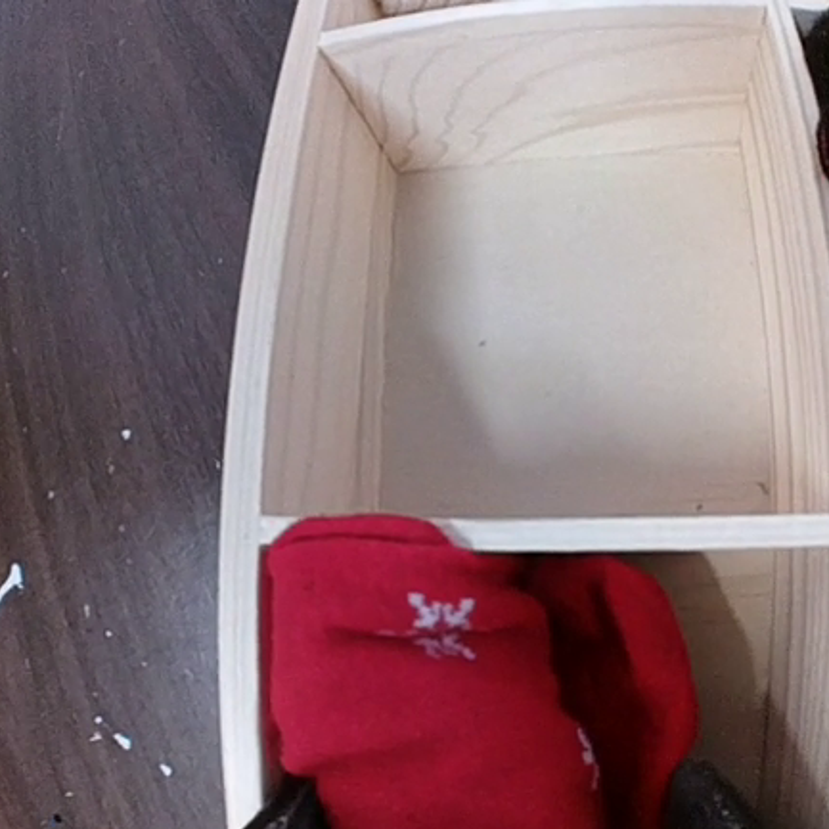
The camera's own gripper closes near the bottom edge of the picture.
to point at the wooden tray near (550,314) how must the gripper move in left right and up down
right by 11 mm and up by 60 mm

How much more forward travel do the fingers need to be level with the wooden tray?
73 mm

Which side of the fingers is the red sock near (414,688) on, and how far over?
left by 11 mm

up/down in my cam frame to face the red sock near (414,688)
up

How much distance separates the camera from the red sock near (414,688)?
77 mm

